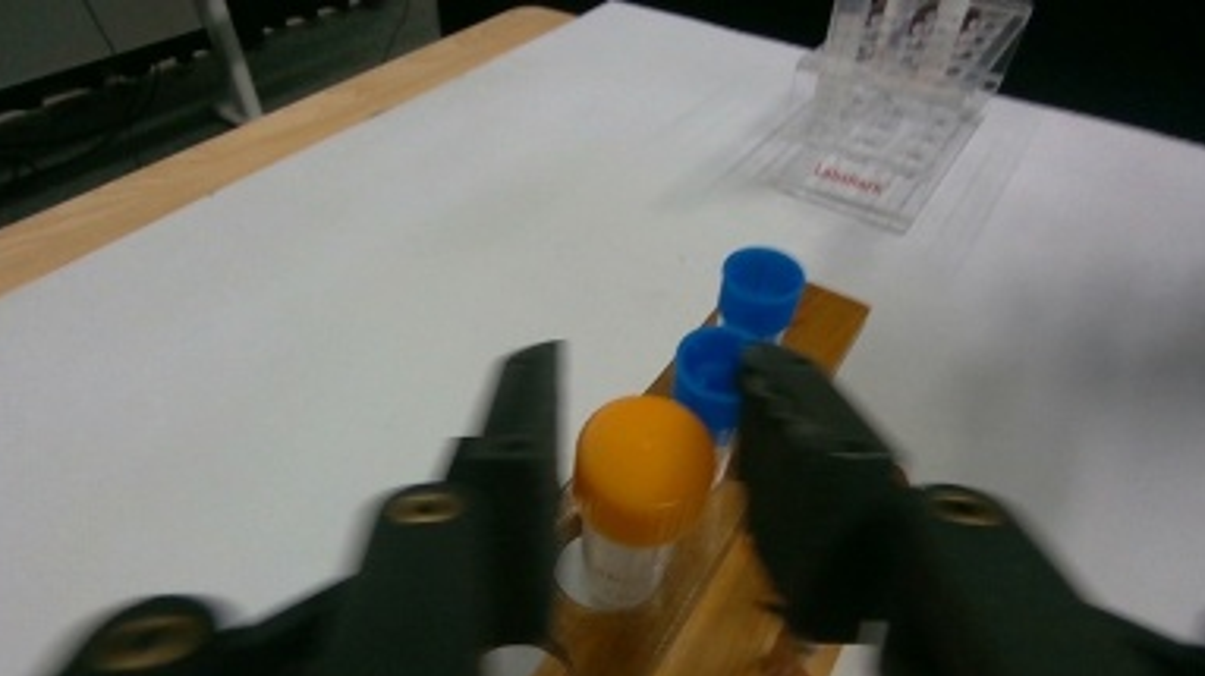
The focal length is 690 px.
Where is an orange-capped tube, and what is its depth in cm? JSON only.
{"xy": [640, 485], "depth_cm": 8.8}
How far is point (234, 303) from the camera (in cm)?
31.4
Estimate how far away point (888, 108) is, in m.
0.336
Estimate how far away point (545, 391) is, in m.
0.087
